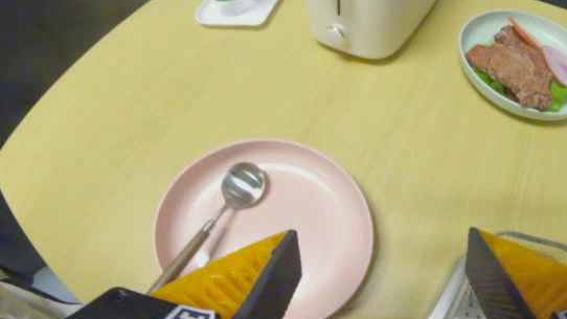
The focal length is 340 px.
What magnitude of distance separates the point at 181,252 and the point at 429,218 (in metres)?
0.237

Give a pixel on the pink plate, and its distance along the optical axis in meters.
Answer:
[322,206], 0.326 meters

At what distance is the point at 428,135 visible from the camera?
0.347m

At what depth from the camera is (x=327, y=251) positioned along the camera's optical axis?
304mm

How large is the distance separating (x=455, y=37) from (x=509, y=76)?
0.442 ft

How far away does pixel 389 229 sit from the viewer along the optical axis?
0.311 meters

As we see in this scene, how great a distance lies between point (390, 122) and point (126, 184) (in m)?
0.335

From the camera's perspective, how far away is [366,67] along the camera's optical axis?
412 millimetres

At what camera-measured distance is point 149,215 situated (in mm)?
372

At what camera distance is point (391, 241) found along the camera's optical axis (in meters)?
0.304

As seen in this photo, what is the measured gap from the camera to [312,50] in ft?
1.466

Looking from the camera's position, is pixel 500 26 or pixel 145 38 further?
pixel 145 38

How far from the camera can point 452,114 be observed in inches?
13.85

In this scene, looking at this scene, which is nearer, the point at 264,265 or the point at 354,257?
the point at 264,265

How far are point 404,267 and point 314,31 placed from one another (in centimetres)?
34.7

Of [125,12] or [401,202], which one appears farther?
[125,12]

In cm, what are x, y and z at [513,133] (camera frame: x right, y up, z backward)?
(25.3, 2.6, -31.9)

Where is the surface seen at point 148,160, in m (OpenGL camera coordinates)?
(-0.174, -0.008, -0.412)

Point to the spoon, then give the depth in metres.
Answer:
(218, 217), 0.335 metres
